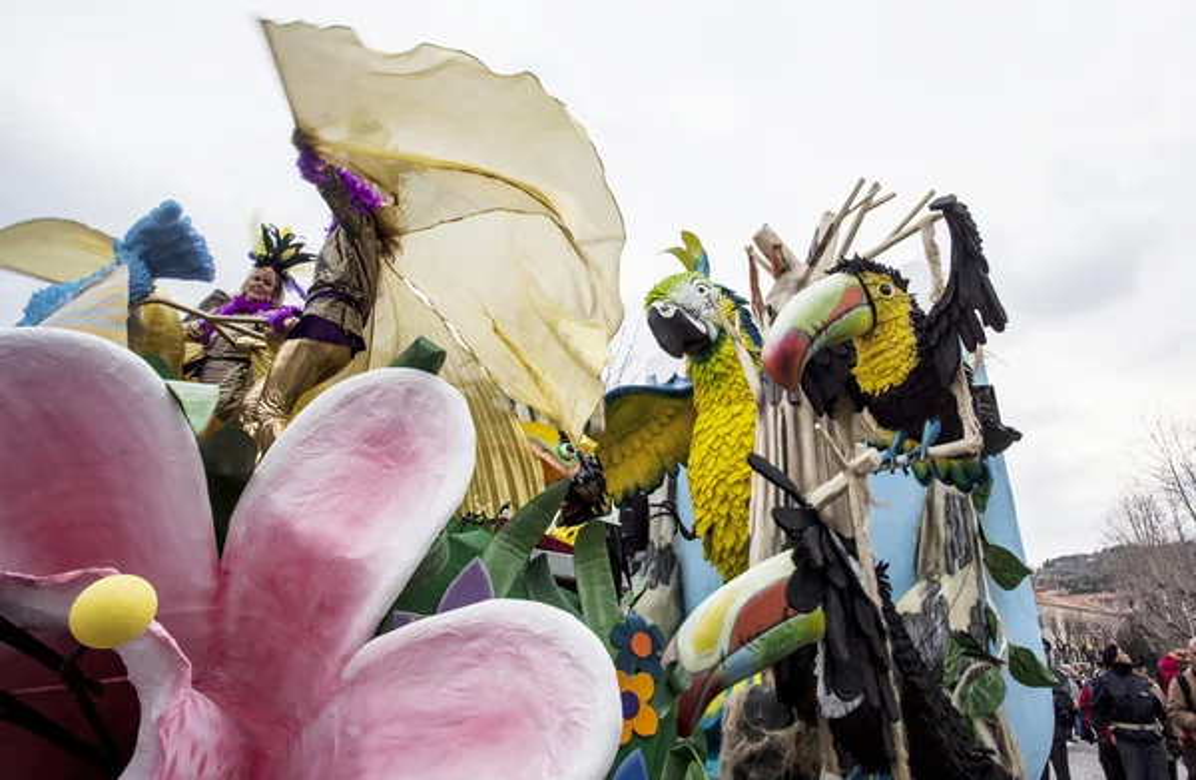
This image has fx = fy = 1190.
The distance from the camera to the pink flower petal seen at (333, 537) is 12.0 ft.
